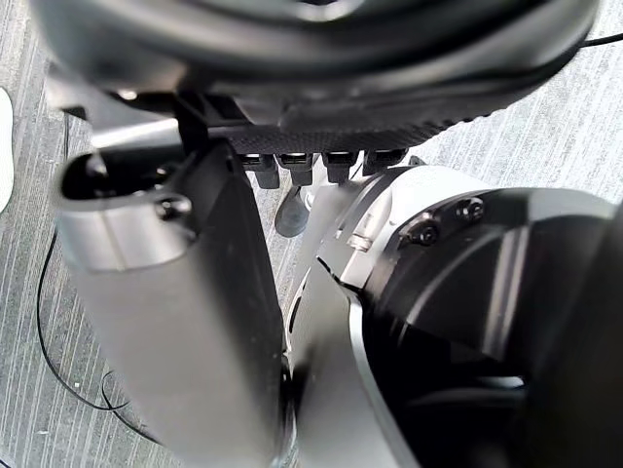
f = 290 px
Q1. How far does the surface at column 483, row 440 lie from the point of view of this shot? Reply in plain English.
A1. Along the camera's viewing axis, the surface at column 483, row 440 is 8.1 centimeters out.

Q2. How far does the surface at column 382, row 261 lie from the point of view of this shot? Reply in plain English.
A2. Along the camera's viewing axis, the surface at column 382, row 261 is 12.3 centimeters out.

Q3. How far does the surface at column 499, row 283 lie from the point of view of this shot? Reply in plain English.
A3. Along the camera's viewing axis, the surface at column 499, row 283 is 9.9 centimeters out.

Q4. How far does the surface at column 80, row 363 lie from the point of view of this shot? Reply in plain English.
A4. Along the camera's viewing axis, the surface at column 80, row 363 is 66.6 centimeters out.

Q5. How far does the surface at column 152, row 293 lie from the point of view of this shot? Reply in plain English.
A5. Along the camera's viewing axis, the surface at column 152, row 293 is 4.4 centimeters out.

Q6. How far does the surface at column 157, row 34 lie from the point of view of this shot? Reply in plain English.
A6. Along the camera's viewing axis, the surface at column 157, row 34 is 3.8 centimeters out.

